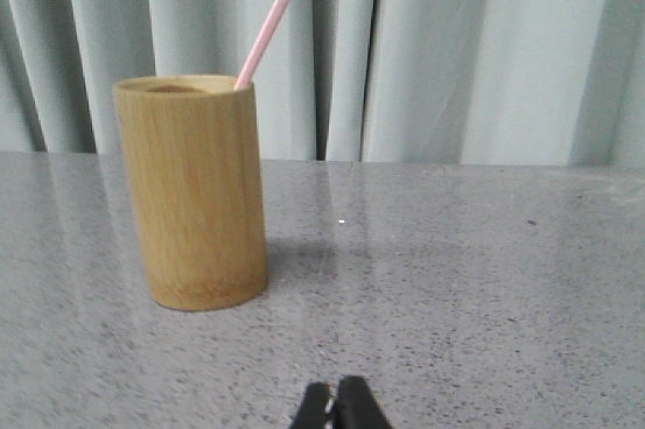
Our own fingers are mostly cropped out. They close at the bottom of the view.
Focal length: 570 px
What's the left-right, up-down, front-back correction to get the jaws on the pale pink chopstick in inches? Leave out the unit. Count right and up and forward as positive.

[-1.8, 2.8, 9.8]

